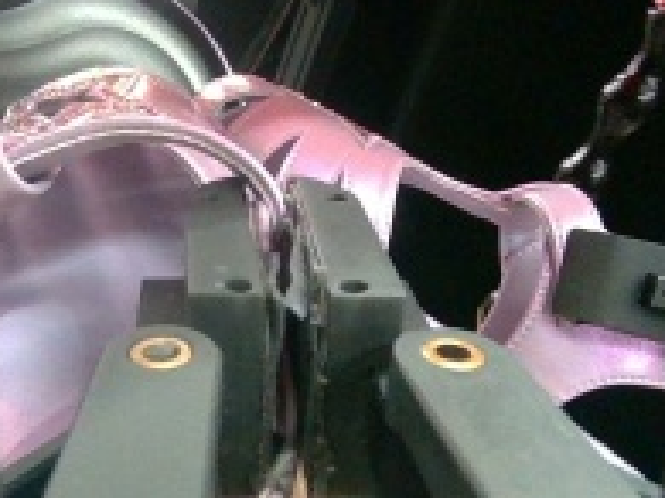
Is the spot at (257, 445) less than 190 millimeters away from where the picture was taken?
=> yes
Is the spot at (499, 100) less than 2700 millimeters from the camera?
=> yes
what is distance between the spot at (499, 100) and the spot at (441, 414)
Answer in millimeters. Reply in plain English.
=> Close to 1345 millimeters.
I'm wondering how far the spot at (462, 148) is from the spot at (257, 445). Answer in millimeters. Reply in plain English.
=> Estimated: 1364 millimeters.
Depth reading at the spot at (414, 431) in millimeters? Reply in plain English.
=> That's 72 millimeters.
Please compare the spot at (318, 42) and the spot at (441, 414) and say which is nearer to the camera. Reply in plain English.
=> That would be the spot at (441, 414).
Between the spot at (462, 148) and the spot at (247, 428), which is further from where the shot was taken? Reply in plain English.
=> Looks like the spot at (462, 148).
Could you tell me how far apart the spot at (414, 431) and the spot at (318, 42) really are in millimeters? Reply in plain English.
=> approx 1458 millimeters
